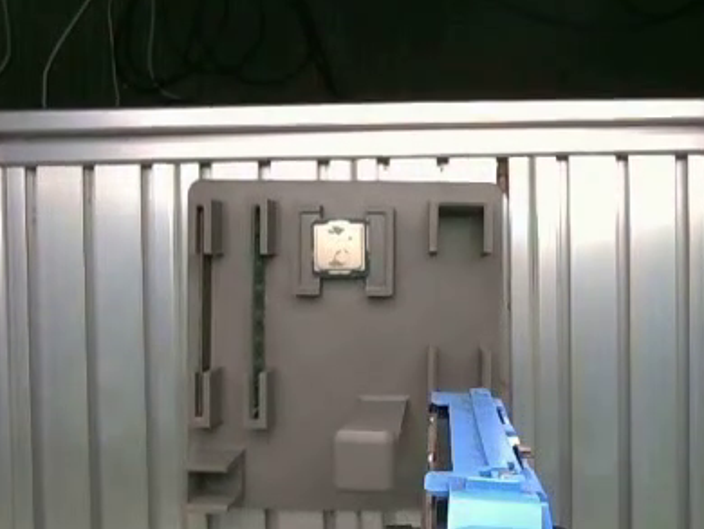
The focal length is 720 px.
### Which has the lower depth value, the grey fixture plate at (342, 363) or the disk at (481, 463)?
disk

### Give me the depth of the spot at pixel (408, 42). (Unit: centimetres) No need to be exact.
131

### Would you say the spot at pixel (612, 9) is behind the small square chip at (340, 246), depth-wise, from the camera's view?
Yes

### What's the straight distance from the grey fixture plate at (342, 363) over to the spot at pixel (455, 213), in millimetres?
123

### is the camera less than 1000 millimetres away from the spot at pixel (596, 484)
Yes

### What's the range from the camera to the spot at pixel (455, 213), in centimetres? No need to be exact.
46

